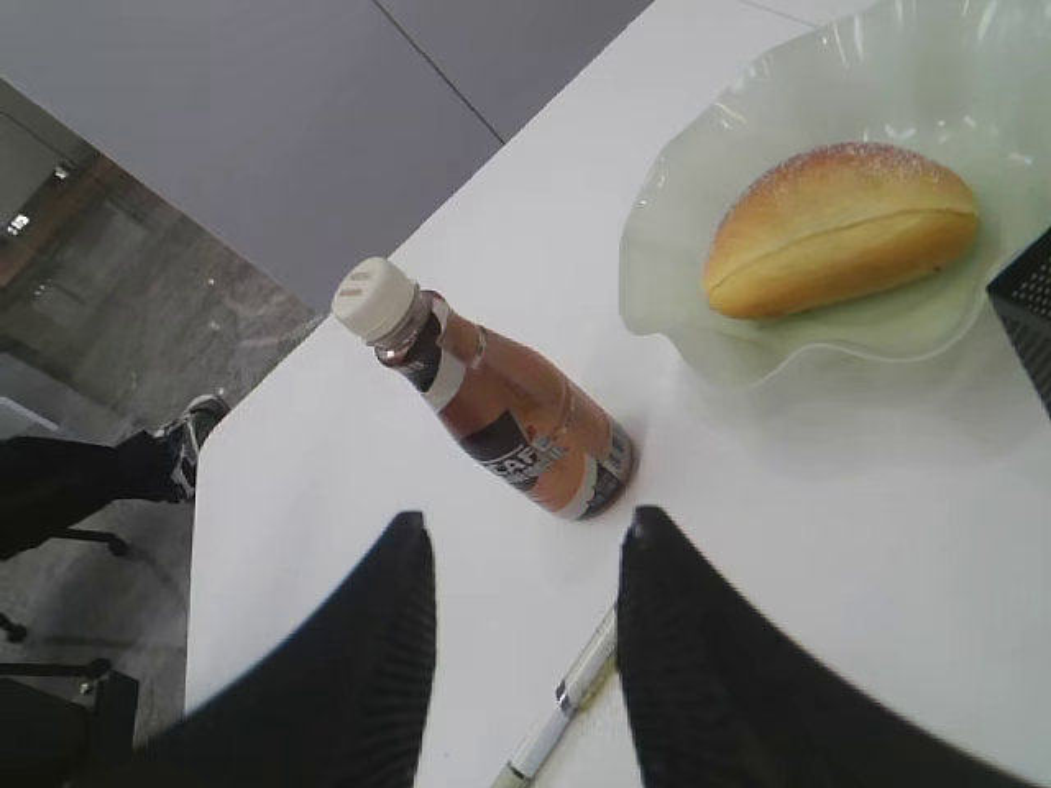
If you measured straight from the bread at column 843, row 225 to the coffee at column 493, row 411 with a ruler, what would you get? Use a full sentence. A string stretched from the bread at column 843, row 225 to the coffee at column 493, row 411 would measure 16.2 centimeters.
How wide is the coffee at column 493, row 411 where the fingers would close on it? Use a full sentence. To grasp the coffee at column 493, row 411, the gripper must open about 4.8 centimeters.
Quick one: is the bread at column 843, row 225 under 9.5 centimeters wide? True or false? True
